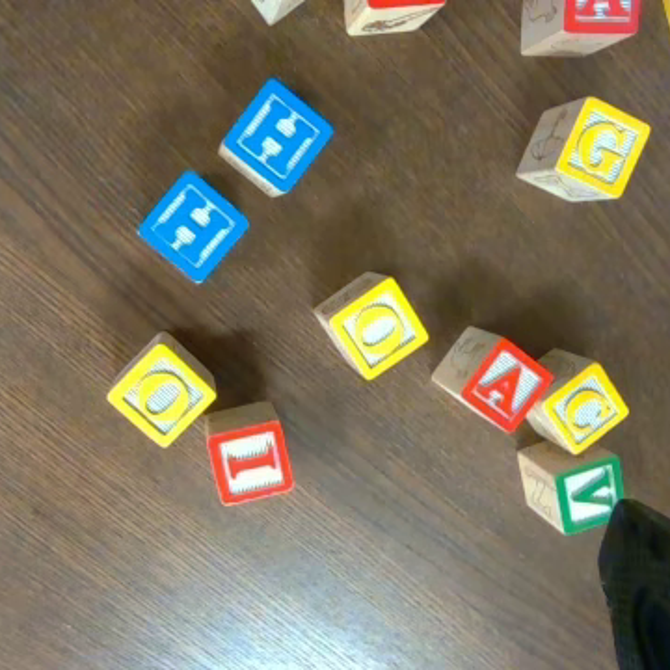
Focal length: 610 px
How far would my fingertips travel in a straight line to get to the red-lettered cube located at (486, 373)? No need to be exact.
approx. 17 cm

How far would my fingertips travel in a straight line to get to the block located at (367, 317)? No need to be exact.
approx. 15 cm

